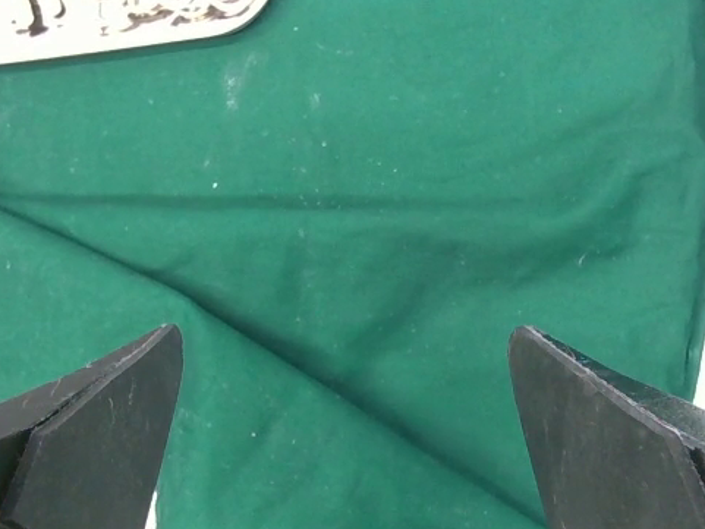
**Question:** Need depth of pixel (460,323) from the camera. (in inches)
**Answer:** around 10.8 inches

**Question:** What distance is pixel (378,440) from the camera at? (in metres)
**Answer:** around 0.257 metres

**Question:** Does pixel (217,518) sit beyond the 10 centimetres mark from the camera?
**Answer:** yes

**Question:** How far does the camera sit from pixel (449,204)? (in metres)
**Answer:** around 0.276 metres

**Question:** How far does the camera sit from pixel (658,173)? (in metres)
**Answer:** around 0.262 metres

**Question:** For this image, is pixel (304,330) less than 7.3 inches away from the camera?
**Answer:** no

